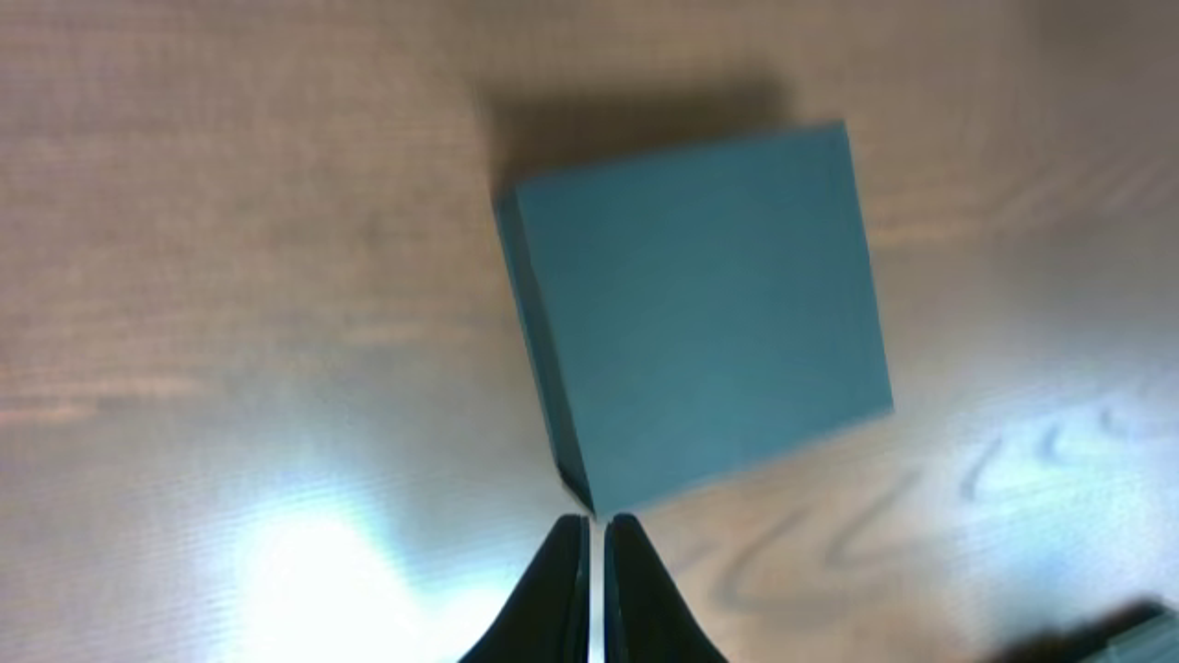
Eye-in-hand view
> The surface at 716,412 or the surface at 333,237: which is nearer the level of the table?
The surface at 333,237 is lower.
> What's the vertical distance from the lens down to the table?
The camera is at 0.381m.
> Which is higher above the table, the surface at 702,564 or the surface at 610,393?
It's the surface at 610,393.
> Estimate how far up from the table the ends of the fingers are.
I'd estimate 0.292m.
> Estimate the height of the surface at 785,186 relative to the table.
Its height is 0.085m.
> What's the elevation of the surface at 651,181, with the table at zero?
It's 0.085m up.
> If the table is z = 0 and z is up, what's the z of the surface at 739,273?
Its height is 0.085m.
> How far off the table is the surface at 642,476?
It's 0.086m up.
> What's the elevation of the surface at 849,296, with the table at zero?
Its height is 0.084m.
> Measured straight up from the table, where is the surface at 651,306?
It's 0.086m up.
